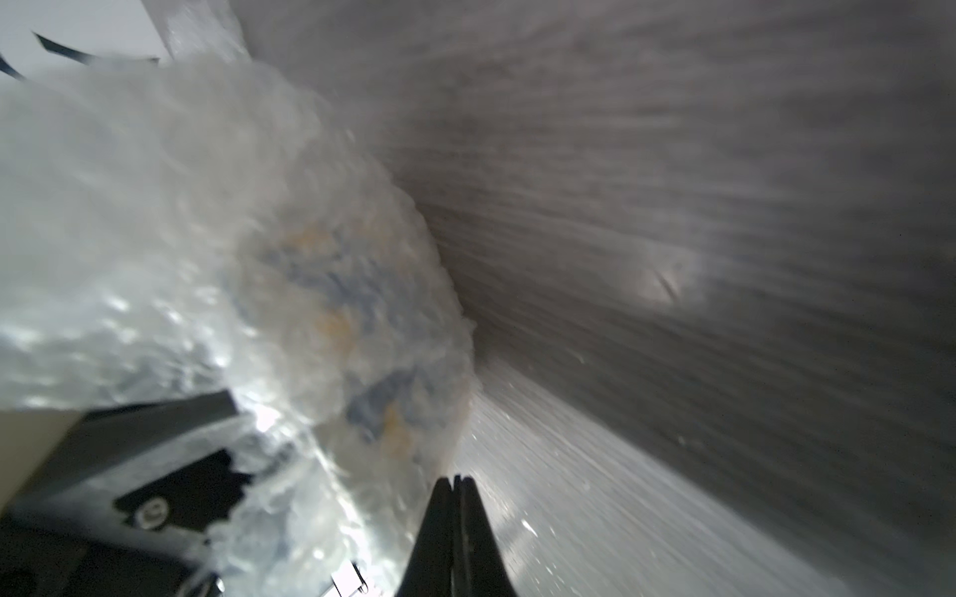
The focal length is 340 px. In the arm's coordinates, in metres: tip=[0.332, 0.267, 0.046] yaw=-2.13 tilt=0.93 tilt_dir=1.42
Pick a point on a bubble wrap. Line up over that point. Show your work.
Bubble wrap: at (220, 253)
Spot straight below the gripper: (466, 491)
Offset right in the image ≈ -0.036 m
Offset up in the image ≈ 0.069 m
Image right, in the arm's axes = (cos(yaw), sin(yaw)) = (cos(-2.13), sin(-2.13)) = (-0.531, -0.848)
Image up, in the arm's axes = (-sin(yaw), cos(yaw)) = (0.848, -0.531)
Move = offset right * image right + offset up * image up = -0.036 * (-0.531, -0.848) + 0.069 * (0.848, -0.531) = (0.078, -0.006) m
Goal = tip + move = (0.332, 0.267) + (0.078, -0.006) = (0.410, 0.261) m
Distance to move = sqrt(0.078^2 + (-0.006)^2) = 0.078 m
Lined up already (within 0.02 m)? 0.078 >= 0.02, so no
